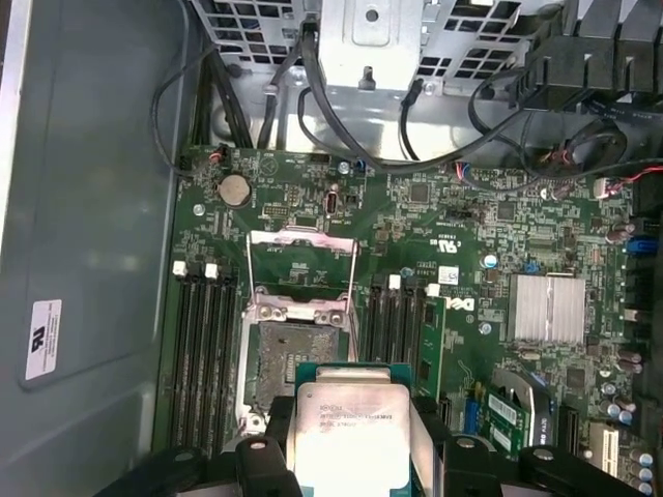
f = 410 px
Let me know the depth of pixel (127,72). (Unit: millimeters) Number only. 208
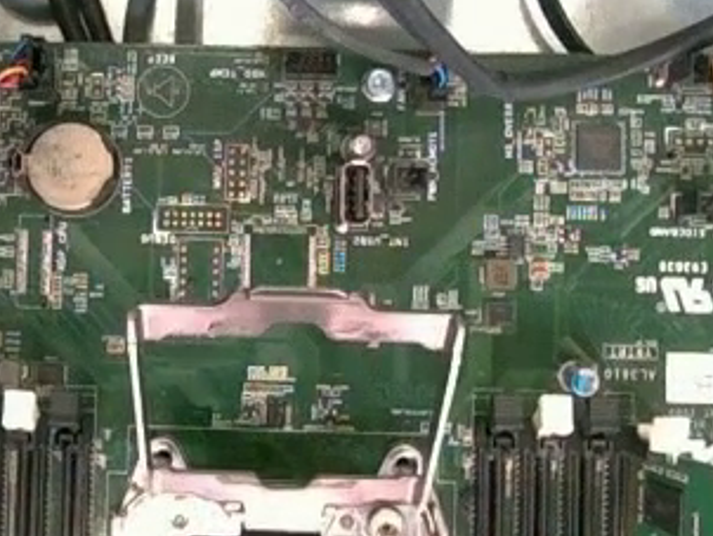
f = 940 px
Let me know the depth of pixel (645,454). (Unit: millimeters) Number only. 213
